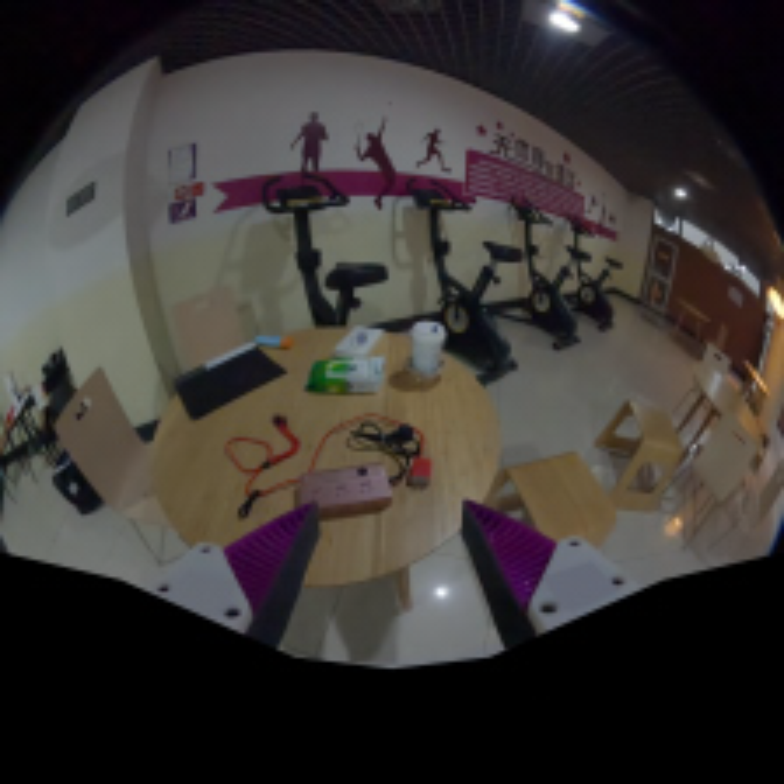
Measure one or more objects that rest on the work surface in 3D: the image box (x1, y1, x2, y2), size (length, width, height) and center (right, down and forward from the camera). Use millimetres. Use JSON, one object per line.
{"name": "small red box", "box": [406, 458, 430, 486], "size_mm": [43, 42, 31], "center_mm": [52, 160, 569]}

